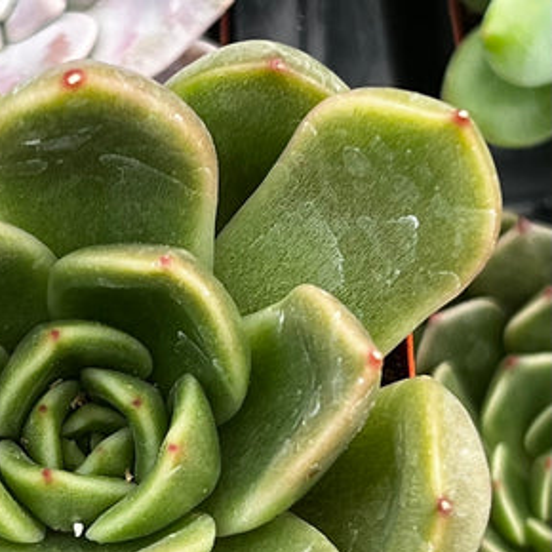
Q1. How much jaw opening does the fleshy leaf at column 368, row 212 require?
A1. 27 millimeters

Q2. What is the direct line distance between the green succulent rosette at column 105, row 431 and the fleshy leaf at column 368, row 212?
A2. 40 millimeters

